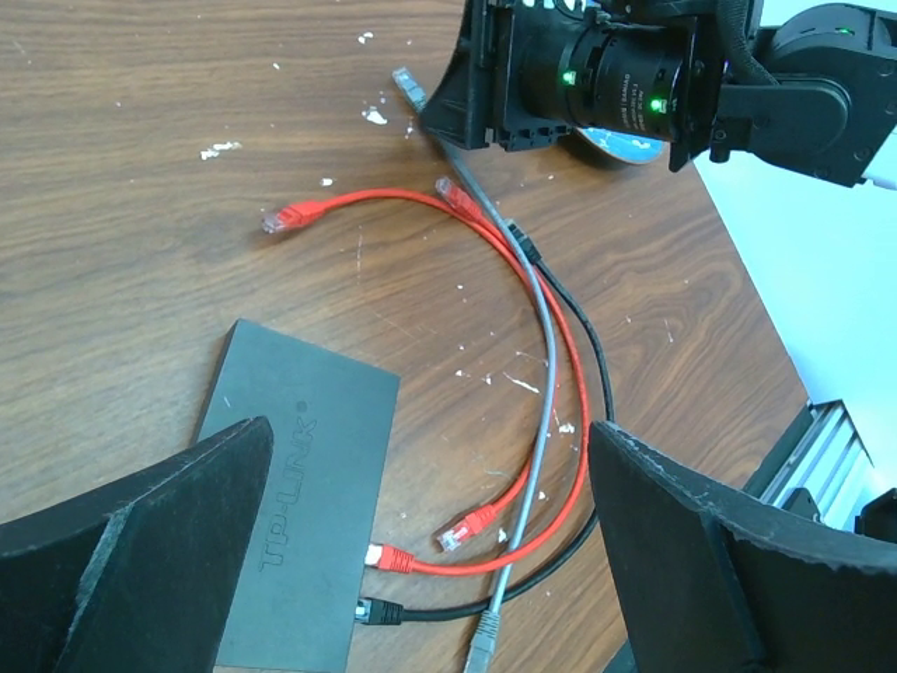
The flat black switch seen at (303, 491) lands on which side, left or right, if the image is flipped side-to-side?
=> right
Switching this landscape shot to portrait by rotating it 90 degrees to the left, is the grey plug seen at (484, 645) below or above the flat black switch seen at (303, 491)?
=> above
